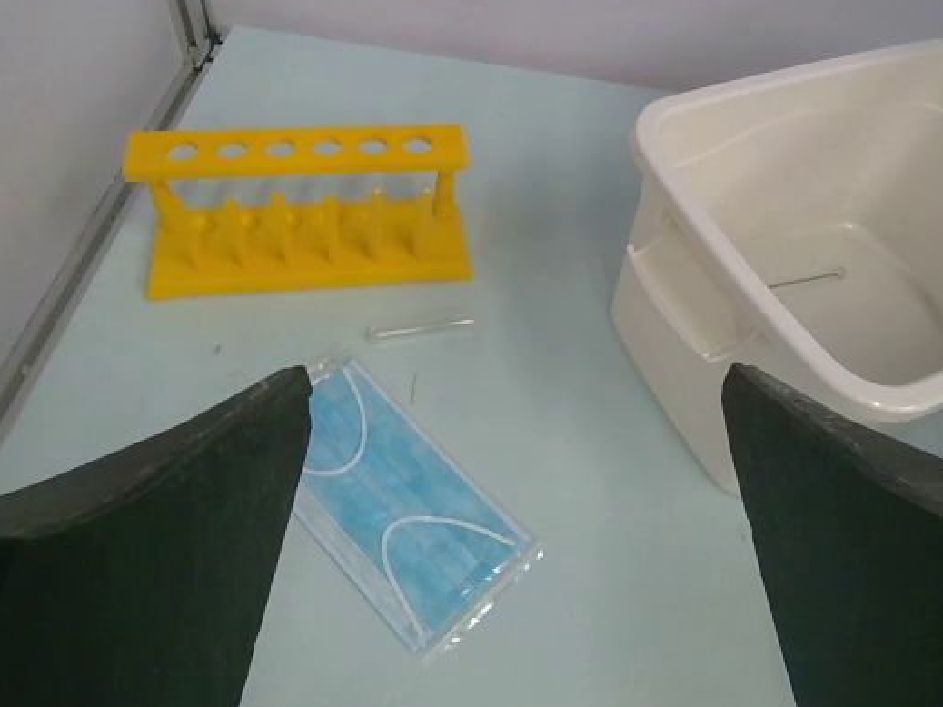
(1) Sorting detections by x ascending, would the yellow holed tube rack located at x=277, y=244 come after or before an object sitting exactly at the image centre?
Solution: before
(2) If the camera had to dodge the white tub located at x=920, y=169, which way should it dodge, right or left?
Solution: left
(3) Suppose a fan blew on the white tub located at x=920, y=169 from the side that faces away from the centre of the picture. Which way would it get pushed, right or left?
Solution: left
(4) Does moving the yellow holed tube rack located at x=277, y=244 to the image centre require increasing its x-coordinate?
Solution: yes
